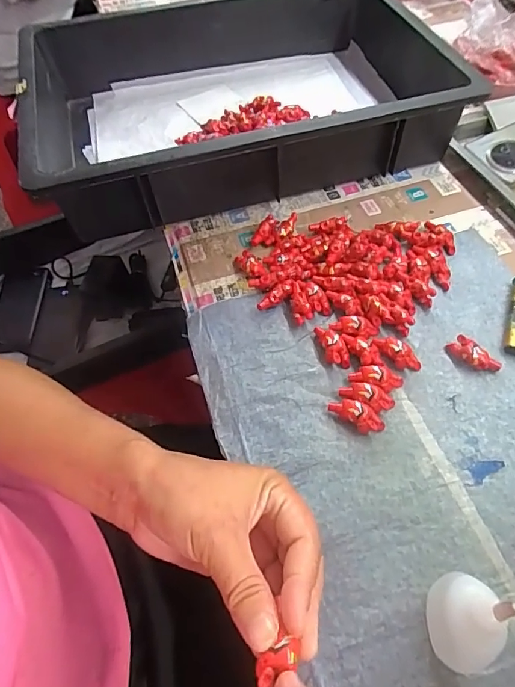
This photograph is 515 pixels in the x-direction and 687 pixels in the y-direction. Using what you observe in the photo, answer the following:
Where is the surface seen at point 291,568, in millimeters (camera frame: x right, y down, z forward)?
(18, 114, 239)

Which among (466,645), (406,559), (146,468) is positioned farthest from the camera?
(406,559)

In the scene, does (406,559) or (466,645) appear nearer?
(466,645)

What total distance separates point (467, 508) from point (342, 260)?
22.5cm

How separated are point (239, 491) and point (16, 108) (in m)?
0.43

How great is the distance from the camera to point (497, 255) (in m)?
0.43

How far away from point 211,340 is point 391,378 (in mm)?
154

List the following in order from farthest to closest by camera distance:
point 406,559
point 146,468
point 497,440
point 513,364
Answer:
point 513,364 > point 497,440 > point 406,559 > point 146,468

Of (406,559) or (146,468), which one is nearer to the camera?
(146,468)

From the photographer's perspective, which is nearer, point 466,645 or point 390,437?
point 466,645

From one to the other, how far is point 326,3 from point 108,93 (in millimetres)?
317

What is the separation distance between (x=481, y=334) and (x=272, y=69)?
0.47 m

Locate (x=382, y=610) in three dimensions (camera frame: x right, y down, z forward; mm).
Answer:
(77, 163, 286)

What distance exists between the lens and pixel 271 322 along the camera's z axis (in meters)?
0.41

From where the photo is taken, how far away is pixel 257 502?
26.4cm

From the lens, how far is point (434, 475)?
32.6 centimetres

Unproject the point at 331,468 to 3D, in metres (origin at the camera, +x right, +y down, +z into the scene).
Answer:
(0.054, 0.090, 0.333)

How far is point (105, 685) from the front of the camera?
33.6 centimetres

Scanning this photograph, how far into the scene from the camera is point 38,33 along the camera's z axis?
1.800 ft

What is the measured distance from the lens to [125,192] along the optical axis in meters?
0.41

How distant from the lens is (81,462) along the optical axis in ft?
0.99

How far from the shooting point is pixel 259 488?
269 mm

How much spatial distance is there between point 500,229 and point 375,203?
0.13 meters
